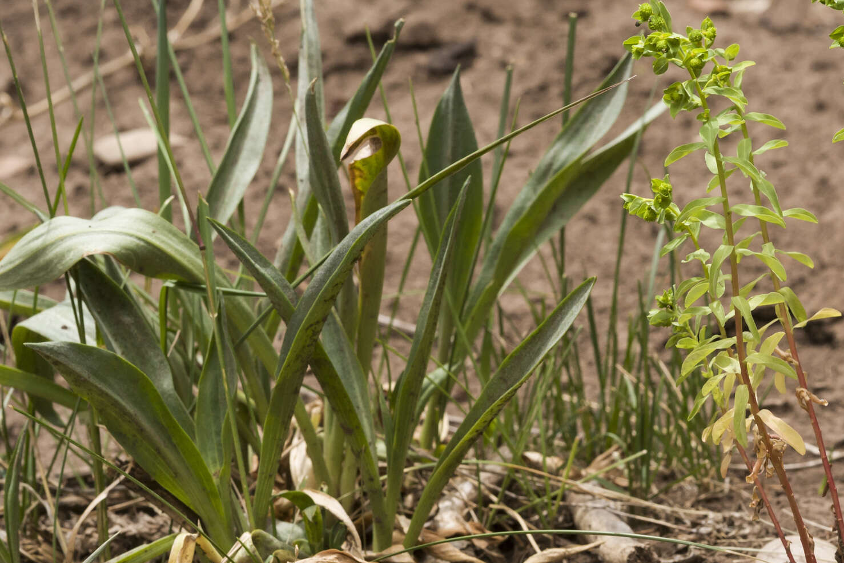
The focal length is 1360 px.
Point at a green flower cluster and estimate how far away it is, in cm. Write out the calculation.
Position in the image: (683, 56)
Opposite edges: (634, 11), (725, 94)
Apparent size = sqrt((725 - 634)^2 + (94 - 11)^2) = 123 px
Real size ≈ 3.5 cm
Depth = focal length * real size / apparent size = 1360 * 3.5 / 123 = 38.7 cm
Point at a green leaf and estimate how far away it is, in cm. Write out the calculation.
Position in the image: (418, 361)
Opposite edges: (390, 526), (467, 182)
Apparent size = sqrt((467 - 390)^2 + (526 - 182)^2) = 353 px
Real size ≈ 11.8 cm
Depth = focal length * real size / apparent size = 1360 * 11.8 / 353 = 45.5 cm
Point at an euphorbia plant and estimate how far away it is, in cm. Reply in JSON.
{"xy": [740, 305], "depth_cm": 39.0}
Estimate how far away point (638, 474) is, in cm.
56.0
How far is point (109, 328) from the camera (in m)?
0.451
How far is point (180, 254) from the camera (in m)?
0.439
